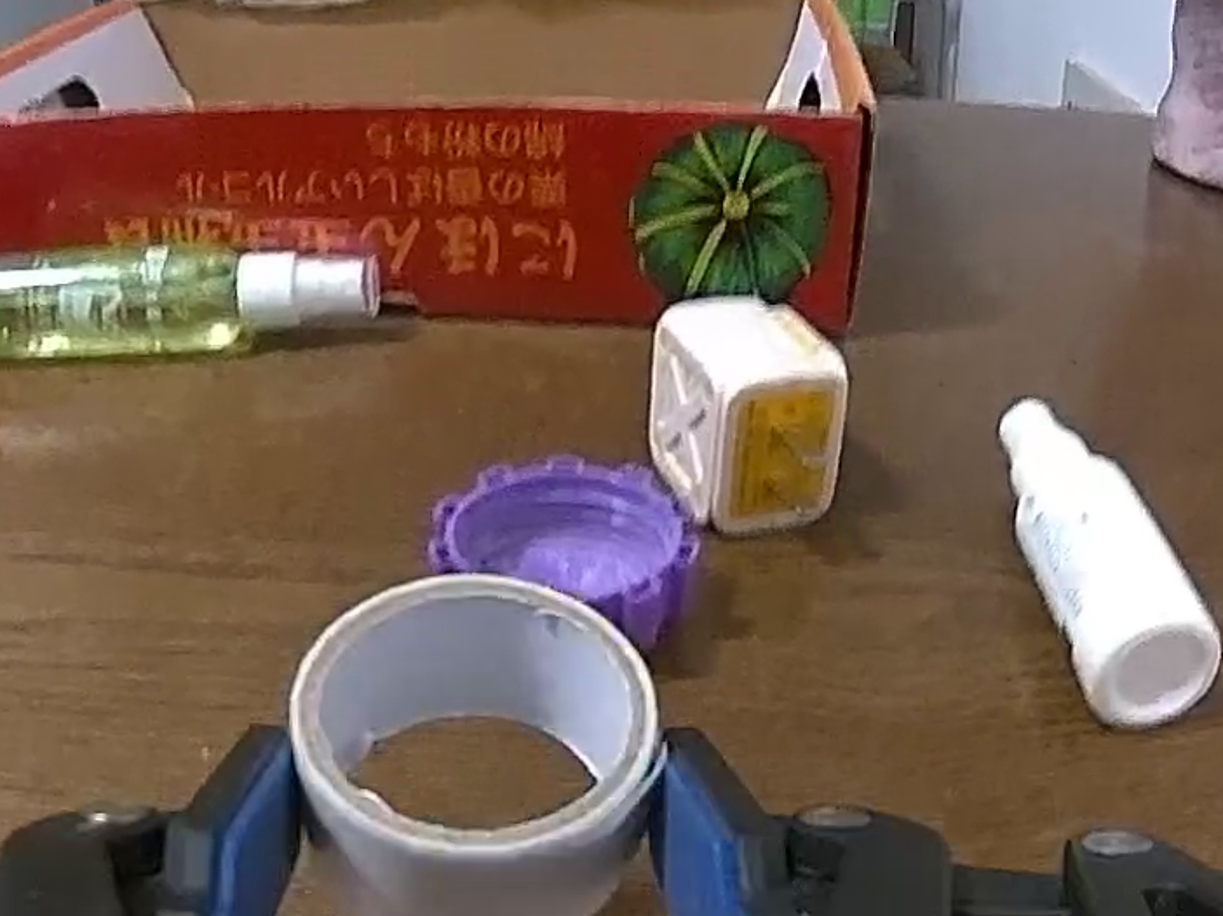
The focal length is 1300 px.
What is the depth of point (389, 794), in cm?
22.9
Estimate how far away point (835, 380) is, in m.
0.281
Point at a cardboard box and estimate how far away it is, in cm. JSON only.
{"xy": [535, 150], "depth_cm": 36.9}
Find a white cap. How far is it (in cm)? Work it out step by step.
Location: (283, 291)
Opposite edges: (237, 290), (378, 290)
Size in the image = 378 - 237 = 141 px
True size ≈ 4.2 cm
Distance = focal length * true size / size in the image = 1300 * 4.2 / 141 = 38.7 cm
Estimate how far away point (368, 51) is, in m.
0.590
